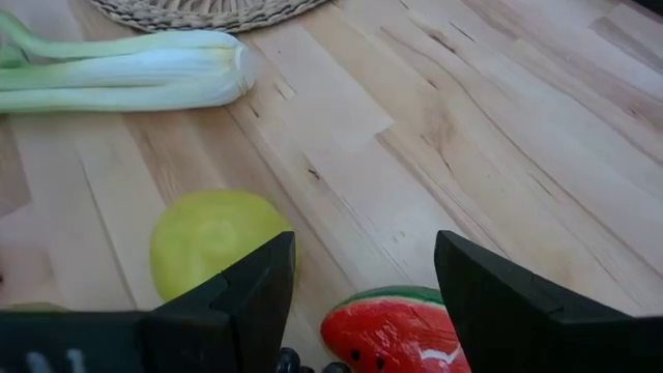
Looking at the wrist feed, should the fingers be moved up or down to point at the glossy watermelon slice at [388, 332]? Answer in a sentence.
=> It has to go down to point at the glossy watermelon slice at [388, 332].
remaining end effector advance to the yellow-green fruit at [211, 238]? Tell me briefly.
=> Close to 1.7 inches.
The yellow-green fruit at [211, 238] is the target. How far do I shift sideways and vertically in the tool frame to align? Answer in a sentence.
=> In the tool frame, pointing the fingers straight at the yellow-green fruit at [211, 238] calls for a shift of 2.7 inches left and 0.9 inches down.
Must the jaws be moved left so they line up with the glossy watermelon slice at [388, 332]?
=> No
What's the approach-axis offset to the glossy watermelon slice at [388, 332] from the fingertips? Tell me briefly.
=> Estimated 1.5 inches.
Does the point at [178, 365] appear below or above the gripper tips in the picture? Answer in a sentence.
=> The point at [178, 365] appears below the gripper tips in the picture.
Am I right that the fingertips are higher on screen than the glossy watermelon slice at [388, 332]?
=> Yes.
